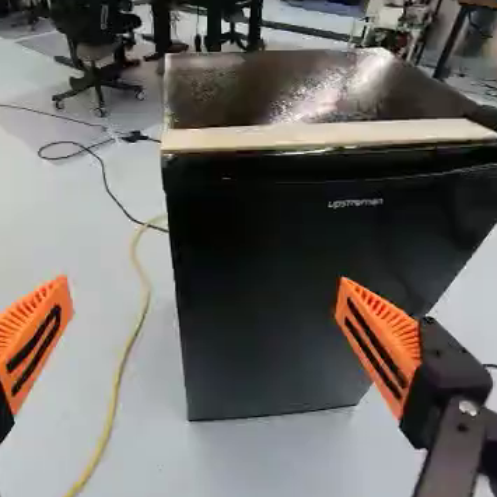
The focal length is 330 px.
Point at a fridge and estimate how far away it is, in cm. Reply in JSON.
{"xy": [303, 287], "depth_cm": 52.7}
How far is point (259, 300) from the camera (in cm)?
54.2
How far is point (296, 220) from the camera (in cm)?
43.2
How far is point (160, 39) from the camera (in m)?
3.426
